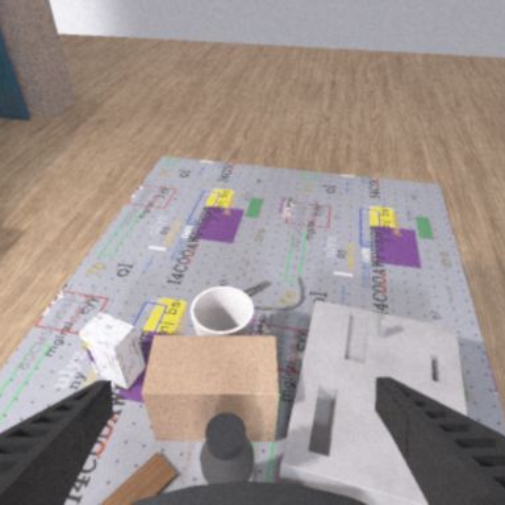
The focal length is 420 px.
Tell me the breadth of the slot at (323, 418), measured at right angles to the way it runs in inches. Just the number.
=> 0.7
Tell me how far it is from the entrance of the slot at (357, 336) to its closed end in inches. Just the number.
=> 0.2
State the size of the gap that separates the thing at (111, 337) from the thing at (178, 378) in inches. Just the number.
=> 1.4
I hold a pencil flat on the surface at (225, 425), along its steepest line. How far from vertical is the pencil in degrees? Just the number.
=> 90
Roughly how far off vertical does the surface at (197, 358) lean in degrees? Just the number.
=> 90
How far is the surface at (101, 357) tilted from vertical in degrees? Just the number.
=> 0
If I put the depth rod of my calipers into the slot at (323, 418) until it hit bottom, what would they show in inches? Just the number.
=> 0.9
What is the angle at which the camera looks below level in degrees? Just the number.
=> 41
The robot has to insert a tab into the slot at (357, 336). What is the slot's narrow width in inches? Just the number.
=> 0.8
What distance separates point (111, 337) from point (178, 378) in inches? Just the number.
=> 3.9
